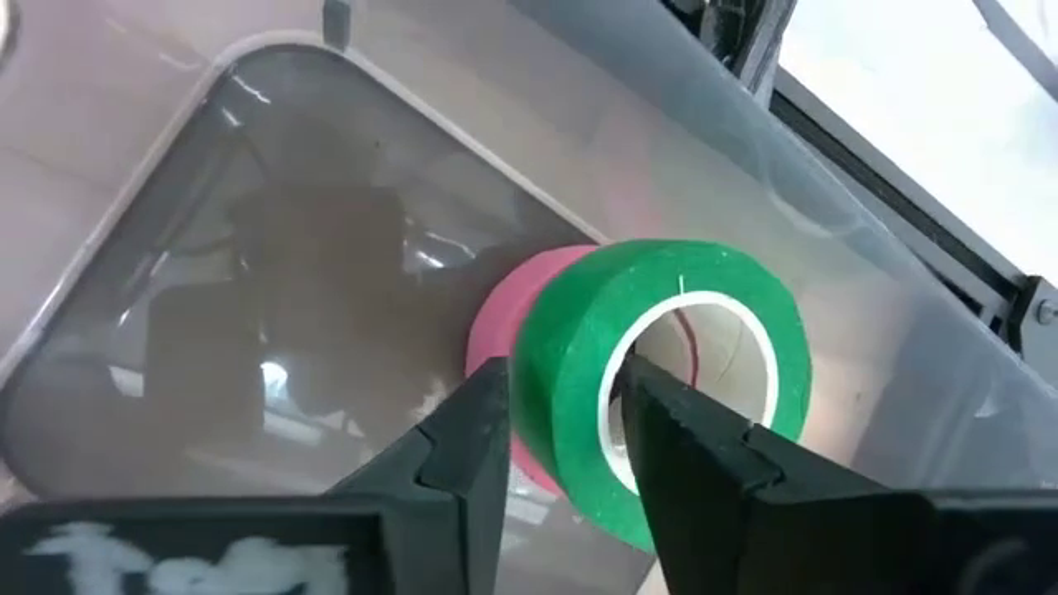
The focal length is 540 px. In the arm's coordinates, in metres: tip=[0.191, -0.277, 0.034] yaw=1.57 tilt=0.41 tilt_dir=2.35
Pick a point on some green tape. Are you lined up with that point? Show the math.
Green tape: pixel (728, 290)
Going straight down, the gripper lands at: (576, 388)
Offset right in the picture ≈ 0.028 m
Offset up in the picture ≈ 0.020 m
Picture right, in the arm's axes = (cos(yaw), sin(yaw)) = (cos(1.57), sin(1.57)) = (0.001, 1.000)
Picture up, in the arm's axes = (-sin(yaw), cos(yaw)) = (-1.000, 0.001)
Move = offset right × picture right + offset up × picture up = 0.028 × (0.001, 1.000) + 0.020 × (-1.000, 0.001) = (-0.020, 0.028) m
Target = tip + move = (0.191, -0.277) + (-0.020, 0.028) = (0.171, -0.249) m
Length of the move = √((-0.020)² + 0.028²) = 0.034 m
Lined up (within 0.02 m)? 0.034 ≥ 0.02, so no
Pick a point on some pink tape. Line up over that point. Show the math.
Pink tape: pixel (493, 331)
Going straight down, the gripper lands at: (576, 388)
Offset right in the picture ≈ -0.010 m
Offset up in the picture ≈ 0.007 m
Picture right, in the arm's axes = (cos(yaw), sin(yaw)) = (cos(1.57), sin(1.57)) = (0.001, 1.000)
Picture up, in the arm's axes = (-sin(yaw), cos(yaw)) = (-1.000, 0.001)
Move = offset right × picture right + offset up × picture up = -0.010 × (0.001, 1.000) + 0.007 × (-1.000, 0.001) = (-0.007, -0.010) m
Target = tip + move = (0.191, -0.277) + (-0.007, -0.010) = (0.184, -0.287) m
Length of the move = √((-0.007)² + (-0.010)²) = 0.012 m
Lined up before moving (within 0.02 m)? 0.012 < 0.02, so yes
